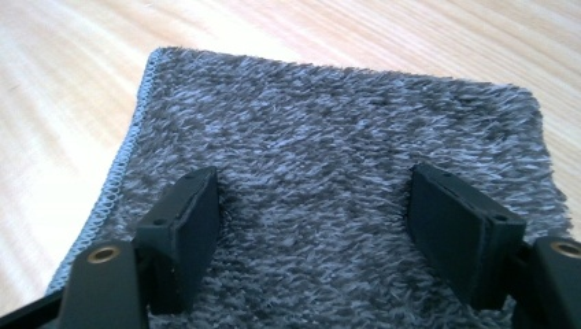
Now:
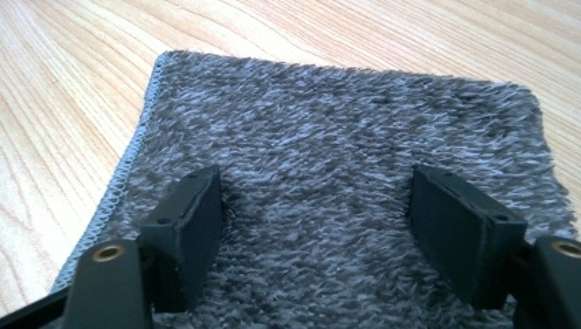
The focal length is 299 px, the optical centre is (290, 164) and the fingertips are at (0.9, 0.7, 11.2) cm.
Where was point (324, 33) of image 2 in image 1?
[299, 33]
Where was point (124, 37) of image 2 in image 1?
[89, 38]
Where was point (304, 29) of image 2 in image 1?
[280, 28]
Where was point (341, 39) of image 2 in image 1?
[317, 39]
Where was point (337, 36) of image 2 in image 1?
[313, 36]
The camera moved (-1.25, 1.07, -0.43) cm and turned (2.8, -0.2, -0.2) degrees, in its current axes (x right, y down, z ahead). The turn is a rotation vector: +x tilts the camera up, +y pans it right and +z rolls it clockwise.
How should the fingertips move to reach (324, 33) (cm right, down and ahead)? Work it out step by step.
In image 1: (299, 33)
Lens distortion: small
Corrected for the turn = (299, 33) rotated by (-2.8, 0.2, 0.2) degrees = (300, 50)
Parallax in x = 300 − 324 = -24 px
Pixels from centre = 300 − 290 = 10 px
Depth = (focal length × move right − pixels from centre × move ahead) / parallax = (299 × (-1.25) − 10 × (-0.43)) / (-24) = (-373.75 − (-4.3)) / (-24) = -369.45 / (-24) = 15.4 cm
Right of the camera = (x − centre x) × depth / focal length = (324 − 290) × 15.4 / 299 = 1.8 cm
Down from the camera = (y − centre y) × depth / focal length = (33 − 164) × 15.4 / 299 = -6.7 cm
From the fingertips = (right, down, depth) − fingertips = (1.8, -6.7, 15.4) − (0.9, 0.7, 11.2) = (0.9, -7.4, 4.2) cm
If I closed now, would that point be between the fingertips? no
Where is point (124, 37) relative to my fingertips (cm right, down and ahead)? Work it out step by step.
In image 1: (89, 38)
Lens distortion: small
Corrected for the turn = (89, 38) rotated by (-2.8, 0.2, 0.2) degrees = (95, 54)
Parallax in x = 95 − 124 = -29 px
Pixels from centre = 95 − 290 = -195 px
Depth = (focal length × move right − pixels from centre × move ahead) / parallax = (299 × (-1.25) − (-195) × (-0.43)) / (-29) = (-373.75 − 83.85) / (-29) = -457.6 / (-29) = 15.8 cm
Right of the camera ≈ -8.9 cm
Down from the camera ≈ -6.8 cm
From the fingertips = (right, down, depth) − fingertips = (-8.9, -6.8, 15.8) − (0.9, 0.7, 11.2) = (-9.8, -7.5, 4.6) cm
If I closed now, would that point be between the fingertips? no
